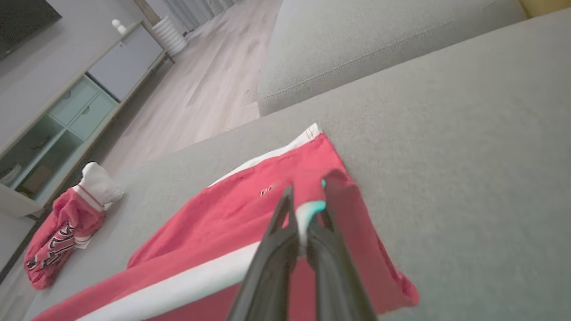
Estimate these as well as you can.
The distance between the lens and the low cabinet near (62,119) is 1.900 metres.
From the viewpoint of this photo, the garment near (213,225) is 0.306 metres away.
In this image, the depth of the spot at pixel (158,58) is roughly 2.820 metres.
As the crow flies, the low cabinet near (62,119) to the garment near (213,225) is 2.204 metres.
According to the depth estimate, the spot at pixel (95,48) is 2.588 metres from the camera.
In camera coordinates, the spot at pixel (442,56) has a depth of 0.346 metres.
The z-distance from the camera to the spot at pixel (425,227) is 0.208 metres.
